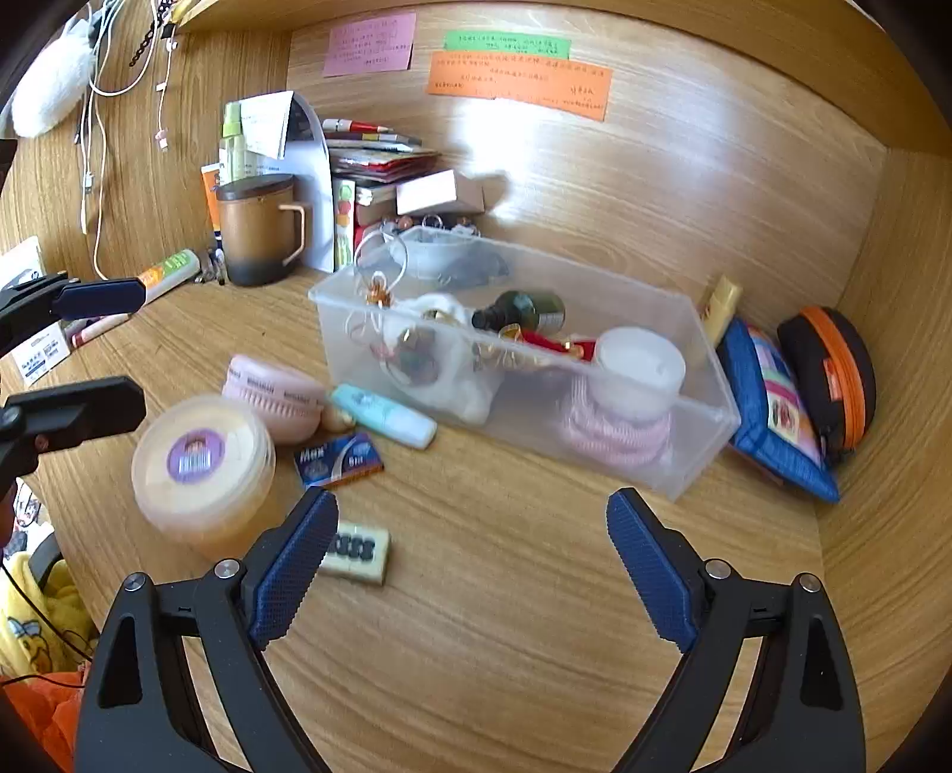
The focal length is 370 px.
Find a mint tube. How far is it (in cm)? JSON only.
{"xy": [386, 414], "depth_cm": 21.4}
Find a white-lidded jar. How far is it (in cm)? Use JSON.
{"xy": [639, 363], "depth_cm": 21.3}
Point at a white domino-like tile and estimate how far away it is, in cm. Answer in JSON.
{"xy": [356, 550], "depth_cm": 14.6}
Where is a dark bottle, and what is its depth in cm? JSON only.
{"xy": [526, 310], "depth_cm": 26.4}
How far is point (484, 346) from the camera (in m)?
0.18
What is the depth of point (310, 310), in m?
0.31
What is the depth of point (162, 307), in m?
0.29
